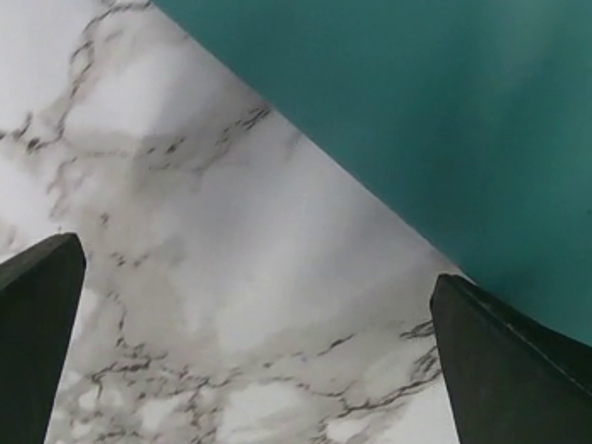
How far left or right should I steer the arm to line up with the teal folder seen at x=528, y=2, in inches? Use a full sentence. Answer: The left-right offset of the teal folder seen at x=528, y=2 with respect to the end effector is 2.1 inches right.
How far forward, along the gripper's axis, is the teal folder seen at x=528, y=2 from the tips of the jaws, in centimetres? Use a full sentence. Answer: The along-axis distance from the fingertips to the teal folder seen at x=528, y=2 works out to 2.5 centimetres.
